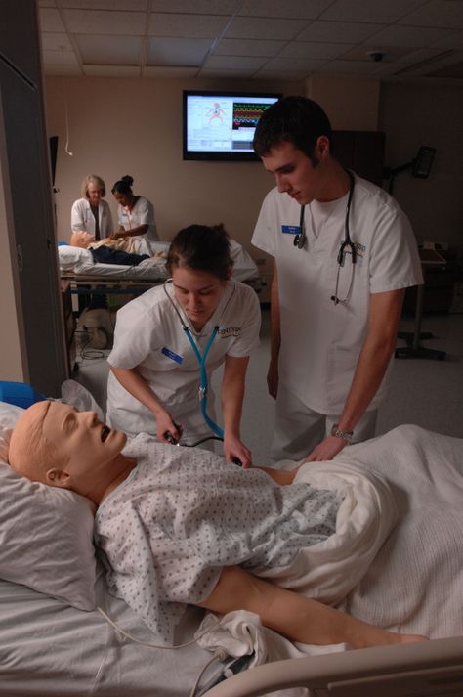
How much distance separates the camera from the blue stethoscope tubing at (200, 363)?
A) 0.9 m
B) 0.2 m
C) 0.4 m
D) 2.0 m
-> D
Is the male nursing student at (328, 284) small enough across to fit a 0.22 m opening?
A) Yes
B) No
-> B
Between the male nursing student at (328, 284) and the blue stethoscope tubing at (200, 363), what's the distance?
A) 0.8 m
B) 0.4 m
-> B
